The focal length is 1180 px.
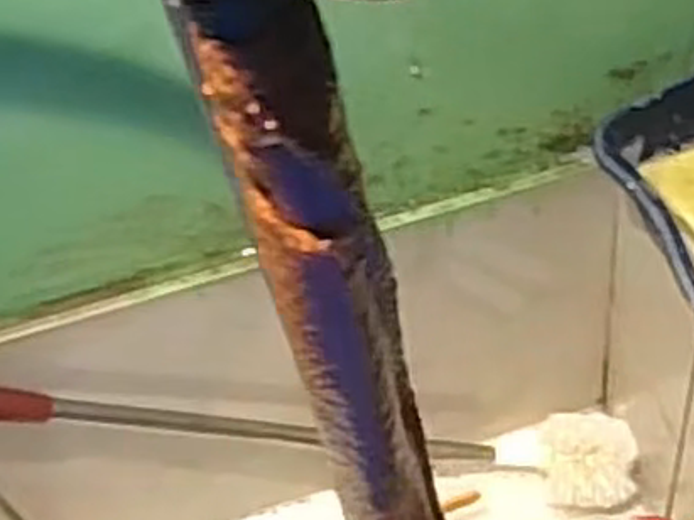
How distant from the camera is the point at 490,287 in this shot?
111.0cm

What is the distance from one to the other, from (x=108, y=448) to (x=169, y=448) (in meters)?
0.050

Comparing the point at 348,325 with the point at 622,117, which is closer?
the point at 348,325

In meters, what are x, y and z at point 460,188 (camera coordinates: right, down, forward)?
(0.073, -0.046, 0.755)

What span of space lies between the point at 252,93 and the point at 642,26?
47.1 cm

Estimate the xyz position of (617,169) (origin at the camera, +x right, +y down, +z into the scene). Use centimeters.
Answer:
(15.5, -5.2, 66.5)

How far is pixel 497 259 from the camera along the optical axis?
111.7cm

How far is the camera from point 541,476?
98.6 centimetres

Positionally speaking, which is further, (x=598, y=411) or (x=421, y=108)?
(x=598, y=411)

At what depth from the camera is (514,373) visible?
1044 millimetres

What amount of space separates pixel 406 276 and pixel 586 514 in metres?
0.275

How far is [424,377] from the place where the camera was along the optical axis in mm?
1032

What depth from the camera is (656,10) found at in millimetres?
697

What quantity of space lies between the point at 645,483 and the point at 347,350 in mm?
655

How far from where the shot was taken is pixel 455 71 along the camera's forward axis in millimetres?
698

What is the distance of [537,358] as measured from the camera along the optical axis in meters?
1.057

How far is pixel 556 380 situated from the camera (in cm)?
104.0

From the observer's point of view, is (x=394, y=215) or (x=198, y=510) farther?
(x=198, y=510)

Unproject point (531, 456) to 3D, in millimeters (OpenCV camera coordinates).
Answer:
(156, 167, 992)

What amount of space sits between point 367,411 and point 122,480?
61.5cm

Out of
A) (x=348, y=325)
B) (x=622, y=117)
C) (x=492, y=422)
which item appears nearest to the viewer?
(x=348, y=325)

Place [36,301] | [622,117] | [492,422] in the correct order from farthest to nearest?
[492,422], [36,301], [622,117]

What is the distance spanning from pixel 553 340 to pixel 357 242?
748 mm
